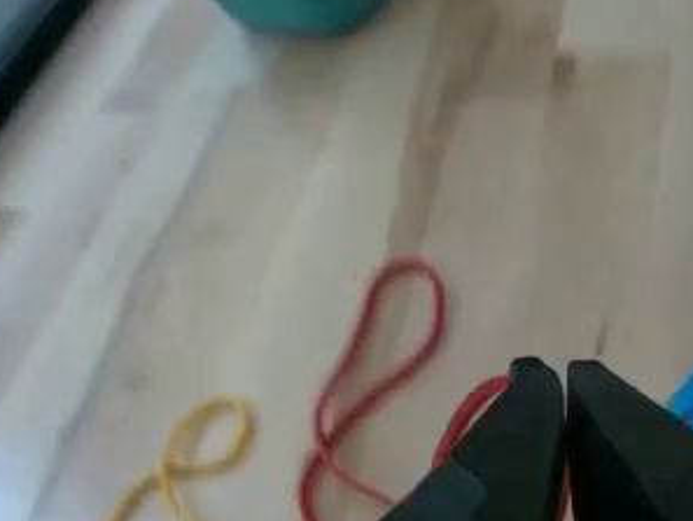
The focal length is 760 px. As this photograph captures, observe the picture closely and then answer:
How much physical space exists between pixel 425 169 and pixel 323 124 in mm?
56

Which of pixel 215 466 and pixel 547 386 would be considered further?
pixel 215 466

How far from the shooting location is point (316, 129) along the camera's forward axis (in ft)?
1.01

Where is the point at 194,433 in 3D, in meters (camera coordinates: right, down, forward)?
(-0.045, 0.053, 0.247)

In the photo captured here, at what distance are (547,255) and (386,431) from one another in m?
0.07

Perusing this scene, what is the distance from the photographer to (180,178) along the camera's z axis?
1.067 feet

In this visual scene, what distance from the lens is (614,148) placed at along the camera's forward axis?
241 millimetres

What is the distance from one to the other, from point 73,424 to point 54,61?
0.23 m

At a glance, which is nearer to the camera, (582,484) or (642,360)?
(582,484)

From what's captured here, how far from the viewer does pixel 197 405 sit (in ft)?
0.83

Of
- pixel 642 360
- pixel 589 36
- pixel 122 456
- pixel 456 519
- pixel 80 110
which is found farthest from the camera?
pixel 80 110

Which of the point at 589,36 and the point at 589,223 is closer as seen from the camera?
the point at 589,223

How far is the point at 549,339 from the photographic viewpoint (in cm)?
21.2

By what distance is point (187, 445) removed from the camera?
246mm

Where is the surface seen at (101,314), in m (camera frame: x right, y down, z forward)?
(-0.087, 0.019, 0.297)

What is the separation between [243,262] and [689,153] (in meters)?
0.16

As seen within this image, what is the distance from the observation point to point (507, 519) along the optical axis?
0.06 metres

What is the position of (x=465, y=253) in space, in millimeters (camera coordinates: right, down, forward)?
(39, -2, 243)

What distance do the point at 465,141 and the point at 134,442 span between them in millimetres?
149

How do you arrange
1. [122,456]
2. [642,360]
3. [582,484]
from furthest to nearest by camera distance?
[122,456] → [642,360] → [582,484]

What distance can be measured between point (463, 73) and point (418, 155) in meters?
0.04

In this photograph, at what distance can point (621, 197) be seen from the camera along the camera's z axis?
0.23 m

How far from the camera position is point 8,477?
269 mm
